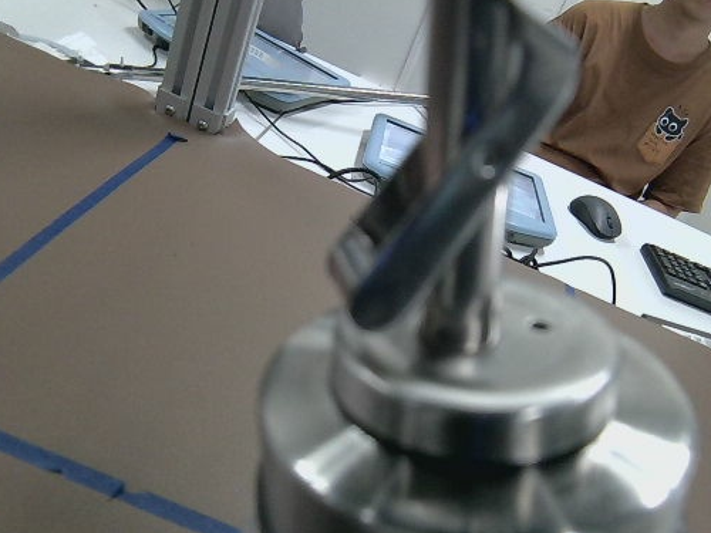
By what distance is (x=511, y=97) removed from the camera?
12.2 cm

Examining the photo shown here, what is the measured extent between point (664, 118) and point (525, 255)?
0.741 m

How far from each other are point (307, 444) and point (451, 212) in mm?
58

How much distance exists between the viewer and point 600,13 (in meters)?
1.423

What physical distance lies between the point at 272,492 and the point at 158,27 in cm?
101.0

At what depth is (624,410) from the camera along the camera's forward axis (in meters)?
0.147

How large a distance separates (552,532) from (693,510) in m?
0.393

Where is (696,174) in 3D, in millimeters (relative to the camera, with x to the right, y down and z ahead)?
(762, -207, 1459)

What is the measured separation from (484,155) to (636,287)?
0.920 metres

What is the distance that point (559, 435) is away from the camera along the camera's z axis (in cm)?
13.3

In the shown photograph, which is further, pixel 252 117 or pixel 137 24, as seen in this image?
pixel 137 24

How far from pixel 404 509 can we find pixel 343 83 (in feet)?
3.440

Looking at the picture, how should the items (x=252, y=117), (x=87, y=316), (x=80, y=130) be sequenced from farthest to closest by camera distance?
(x=252, y=117) → (x=80, y=130) → (x=87, y=316)

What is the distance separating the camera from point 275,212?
56.0 cm

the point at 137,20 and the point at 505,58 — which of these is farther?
the point at 137,20

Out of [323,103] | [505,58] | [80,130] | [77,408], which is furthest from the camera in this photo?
[323,103]

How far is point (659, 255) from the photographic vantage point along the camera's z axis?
3.474 ft

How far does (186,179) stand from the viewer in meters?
0.550

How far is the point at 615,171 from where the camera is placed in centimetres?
145.1

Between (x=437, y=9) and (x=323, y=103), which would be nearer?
(x=437, y=9)

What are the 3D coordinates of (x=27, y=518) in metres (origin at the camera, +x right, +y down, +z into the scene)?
(-0.141, 0.108, 0.282)

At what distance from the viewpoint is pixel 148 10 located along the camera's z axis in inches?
42.02

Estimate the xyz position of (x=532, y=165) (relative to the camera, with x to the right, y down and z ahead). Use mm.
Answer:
(330, -188, 1224)
